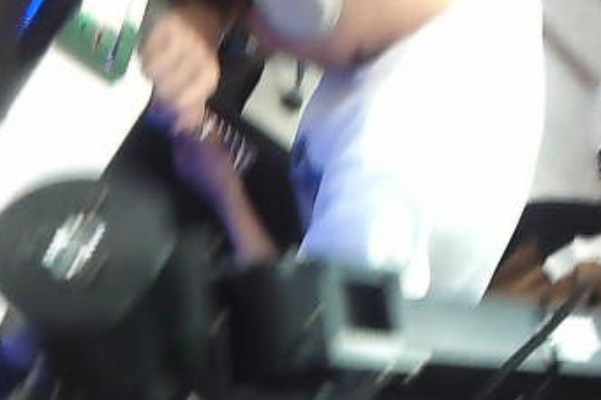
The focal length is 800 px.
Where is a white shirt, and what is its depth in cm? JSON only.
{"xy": [415, 154], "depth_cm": 80.0}
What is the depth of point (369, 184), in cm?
81.4
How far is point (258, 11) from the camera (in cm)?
85.5
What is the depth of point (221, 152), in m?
1.08
